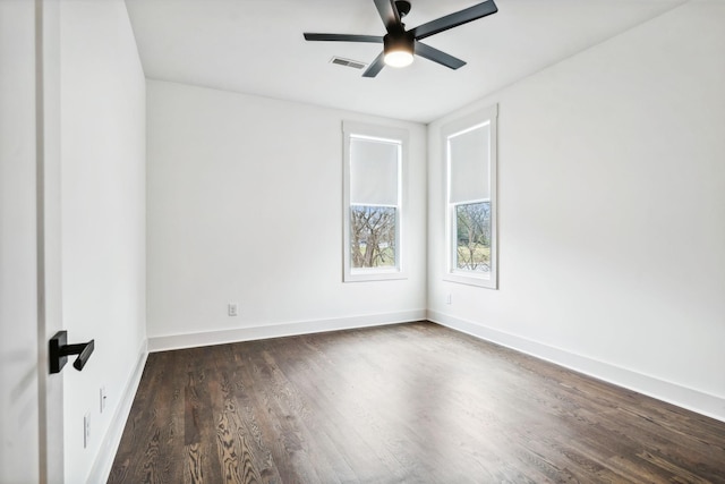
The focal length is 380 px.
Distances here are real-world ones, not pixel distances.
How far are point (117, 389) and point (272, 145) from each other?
2896mm

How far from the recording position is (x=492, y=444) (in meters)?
2.11

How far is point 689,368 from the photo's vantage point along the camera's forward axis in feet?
8.46

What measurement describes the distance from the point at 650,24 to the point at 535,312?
250 cm

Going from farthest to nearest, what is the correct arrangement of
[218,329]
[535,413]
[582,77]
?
1. [218,329]
2. [582,77]
3. [535,413]

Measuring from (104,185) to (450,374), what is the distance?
110 inches

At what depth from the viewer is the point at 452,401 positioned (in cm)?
266

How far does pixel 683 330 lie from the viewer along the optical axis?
261 cm

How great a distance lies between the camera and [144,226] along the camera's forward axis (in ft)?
11.9

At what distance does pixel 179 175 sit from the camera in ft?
12.7

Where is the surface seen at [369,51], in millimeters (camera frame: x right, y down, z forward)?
(63, -1637, 3240)

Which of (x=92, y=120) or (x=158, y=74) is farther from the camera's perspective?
(x=158, y=74)

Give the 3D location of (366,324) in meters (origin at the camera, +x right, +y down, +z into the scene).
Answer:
(0.05, 1.06, 4.82)

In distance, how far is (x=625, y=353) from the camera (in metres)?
2.94

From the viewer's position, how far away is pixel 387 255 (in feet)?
16.8

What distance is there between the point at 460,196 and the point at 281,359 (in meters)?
2.84

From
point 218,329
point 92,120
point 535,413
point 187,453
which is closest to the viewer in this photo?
point 92,120

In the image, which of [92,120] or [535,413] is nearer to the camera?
[92,120]

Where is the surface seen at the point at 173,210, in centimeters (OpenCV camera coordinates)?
(-193, -32, 386)

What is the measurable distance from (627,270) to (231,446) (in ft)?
10.00

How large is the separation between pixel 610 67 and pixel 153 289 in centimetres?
455

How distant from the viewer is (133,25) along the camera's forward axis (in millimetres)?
2842

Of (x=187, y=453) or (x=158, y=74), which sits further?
(x=158, y=74)
